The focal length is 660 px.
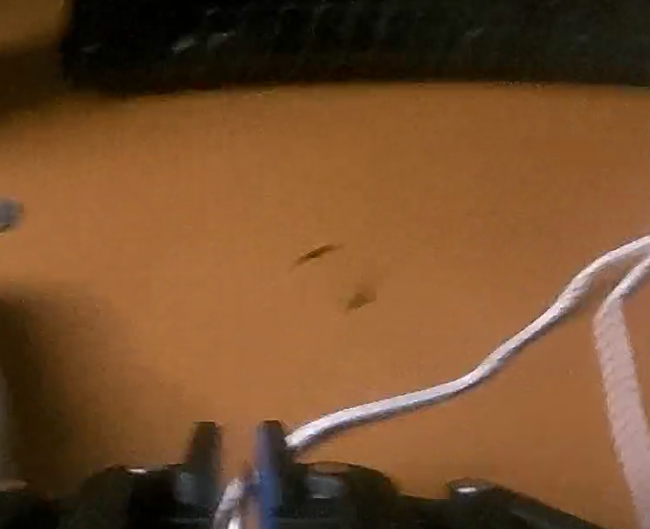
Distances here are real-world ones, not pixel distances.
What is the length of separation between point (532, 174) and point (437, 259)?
7.9cm

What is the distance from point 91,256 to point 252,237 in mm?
67

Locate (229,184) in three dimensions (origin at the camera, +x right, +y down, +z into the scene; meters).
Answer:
(-0.041, -0.035, 0.287)

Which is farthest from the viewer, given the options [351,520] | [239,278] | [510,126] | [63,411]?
[510,126]

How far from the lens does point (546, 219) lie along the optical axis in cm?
30.2

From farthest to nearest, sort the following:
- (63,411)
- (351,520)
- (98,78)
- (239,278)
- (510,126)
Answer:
1. (510,126)
2. (98,78)
3. (239,278)
4. (63,411)
5. (351,520)

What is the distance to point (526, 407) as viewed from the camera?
0.804 ft

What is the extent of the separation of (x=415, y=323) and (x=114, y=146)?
0.518ft

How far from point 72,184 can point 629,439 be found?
10.30 inches

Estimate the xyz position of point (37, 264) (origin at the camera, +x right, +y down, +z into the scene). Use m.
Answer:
(-0.117, -0.001, 0.253)

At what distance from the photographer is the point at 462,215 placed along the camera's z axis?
0.295 metres

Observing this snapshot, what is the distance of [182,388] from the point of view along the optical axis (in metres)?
0.232

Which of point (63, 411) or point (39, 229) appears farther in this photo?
point (39, 229)

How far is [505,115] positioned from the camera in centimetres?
33.8

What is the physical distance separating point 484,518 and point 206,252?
0.654ft

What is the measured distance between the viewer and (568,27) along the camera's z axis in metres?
0.360

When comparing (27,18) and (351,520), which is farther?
(27,18)

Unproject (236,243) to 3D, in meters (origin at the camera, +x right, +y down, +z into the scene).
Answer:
(-0.036, -0.009, 0.271)

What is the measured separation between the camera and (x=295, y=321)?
0.831 ft

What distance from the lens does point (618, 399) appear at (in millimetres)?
252

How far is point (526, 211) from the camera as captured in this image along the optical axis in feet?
0.993

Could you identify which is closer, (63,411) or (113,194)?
(63,411)

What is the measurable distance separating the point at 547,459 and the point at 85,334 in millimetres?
183
